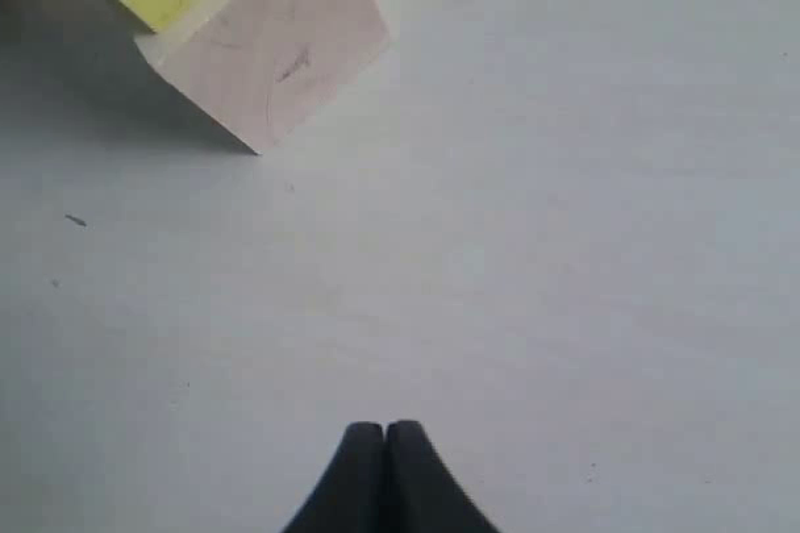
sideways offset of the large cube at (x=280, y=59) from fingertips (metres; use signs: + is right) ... -0.037
